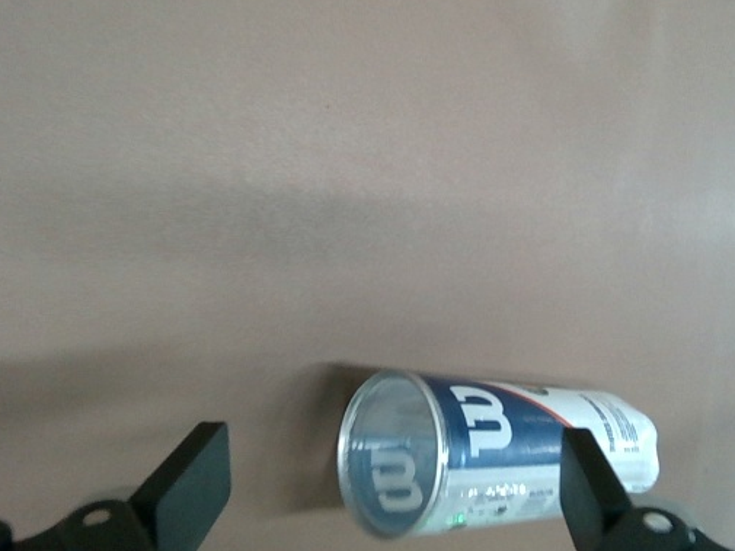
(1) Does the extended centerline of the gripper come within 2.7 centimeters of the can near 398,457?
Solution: nope
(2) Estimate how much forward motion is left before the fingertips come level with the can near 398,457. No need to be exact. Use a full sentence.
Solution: Only counting the approach direction, the can near 398,457 is forward of the fingertip plane by 9 centimeters.
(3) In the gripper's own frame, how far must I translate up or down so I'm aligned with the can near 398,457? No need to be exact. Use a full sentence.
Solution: The up/down offset of the can near 398,457 from the tool axis, in the gripper's frame, is 4 centimeters down.
